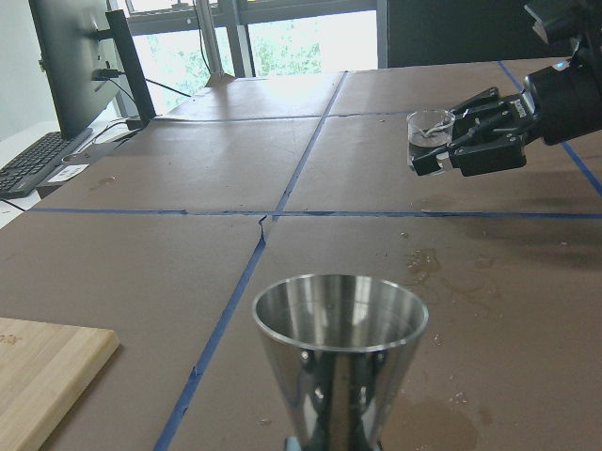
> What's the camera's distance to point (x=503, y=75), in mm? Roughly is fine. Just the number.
1019
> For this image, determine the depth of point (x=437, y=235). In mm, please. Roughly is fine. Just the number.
492
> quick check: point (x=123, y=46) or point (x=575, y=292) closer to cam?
point (x=575, y=292)
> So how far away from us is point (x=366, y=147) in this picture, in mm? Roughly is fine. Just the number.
739
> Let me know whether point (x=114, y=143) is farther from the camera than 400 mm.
yes
